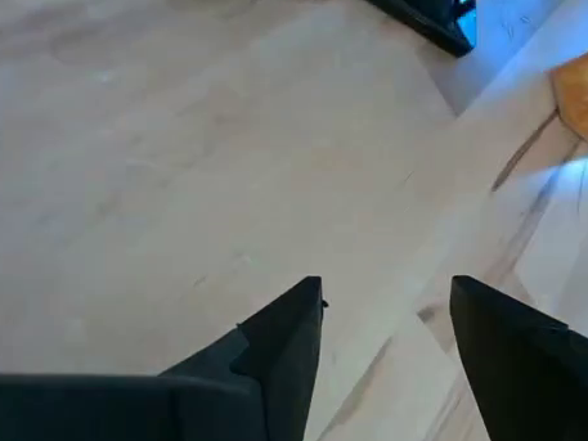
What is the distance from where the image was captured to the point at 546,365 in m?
0.06

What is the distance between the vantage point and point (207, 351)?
0.222 ft

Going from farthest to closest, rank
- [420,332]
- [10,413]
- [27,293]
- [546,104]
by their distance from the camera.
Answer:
[546,104] → [420,332] → [27,293] → [10,413]

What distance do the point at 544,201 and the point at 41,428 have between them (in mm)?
300

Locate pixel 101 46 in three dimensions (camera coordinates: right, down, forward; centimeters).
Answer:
(-6.3, -5.7, 14.4)

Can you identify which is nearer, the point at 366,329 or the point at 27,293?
the point at 27,293

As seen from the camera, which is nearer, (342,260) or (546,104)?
(342,260)

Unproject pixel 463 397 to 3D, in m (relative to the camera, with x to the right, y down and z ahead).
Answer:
(0.088, 0.092, 0.206)

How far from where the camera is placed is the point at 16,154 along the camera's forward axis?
129 millimetres

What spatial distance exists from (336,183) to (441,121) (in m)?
0.08

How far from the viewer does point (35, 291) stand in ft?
0.41

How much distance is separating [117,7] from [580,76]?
0.30 m

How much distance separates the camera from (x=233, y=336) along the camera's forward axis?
0.07 m

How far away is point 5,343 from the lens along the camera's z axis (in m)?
0.12

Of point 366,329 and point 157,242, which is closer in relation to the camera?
point 157,242

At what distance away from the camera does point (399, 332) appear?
7.52 inches

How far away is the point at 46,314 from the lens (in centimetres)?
12.7

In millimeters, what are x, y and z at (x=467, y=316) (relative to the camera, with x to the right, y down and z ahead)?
(38, 21, 86)

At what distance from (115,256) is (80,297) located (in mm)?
15

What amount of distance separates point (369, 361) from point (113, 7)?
0.551 feet

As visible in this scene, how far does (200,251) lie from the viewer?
0.496 feet

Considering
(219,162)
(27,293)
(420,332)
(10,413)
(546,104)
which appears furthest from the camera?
(546,104)

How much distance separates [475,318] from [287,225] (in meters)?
0.10
